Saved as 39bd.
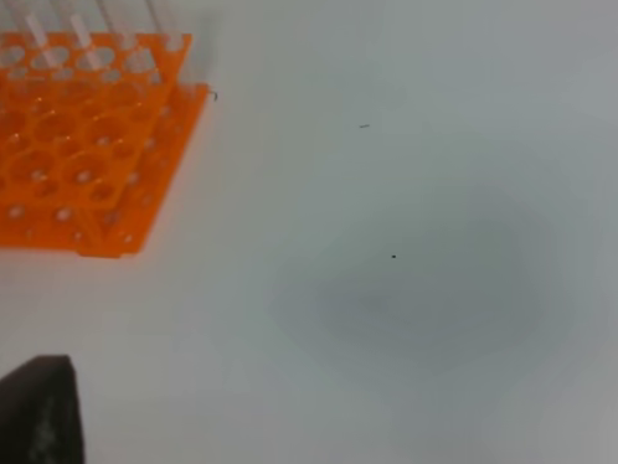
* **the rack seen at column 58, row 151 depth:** 50.5 cm
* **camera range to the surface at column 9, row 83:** 56.4 cm
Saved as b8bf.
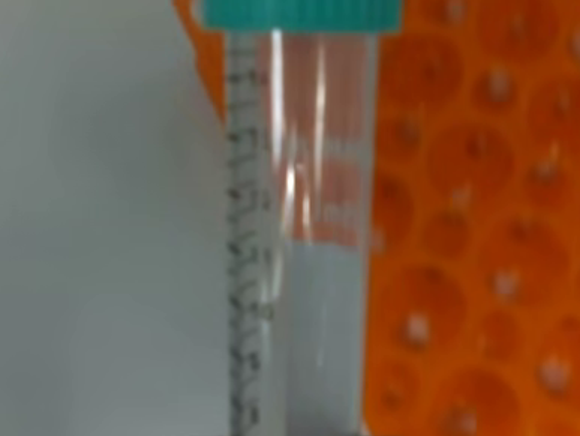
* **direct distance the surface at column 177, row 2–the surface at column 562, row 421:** 20.0 cm
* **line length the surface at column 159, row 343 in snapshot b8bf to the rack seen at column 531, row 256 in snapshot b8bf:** 14.2 cm
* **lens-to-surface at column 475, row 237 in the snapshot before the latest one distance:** 47.4 cm
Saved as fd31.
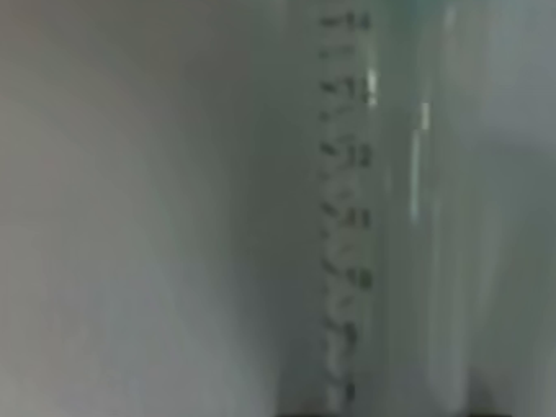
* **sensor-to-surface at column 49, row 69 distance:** 13.1 cm
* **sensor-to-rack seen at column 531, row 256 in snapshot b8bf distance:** 32.1 cm
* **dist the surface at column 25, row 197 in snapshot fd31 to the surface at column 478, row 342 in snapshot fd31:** 6.3 cm
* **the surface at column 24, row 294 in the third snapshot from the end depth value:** 49.2 cm
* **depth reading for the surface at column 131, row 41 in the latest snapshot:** 12.9 cm
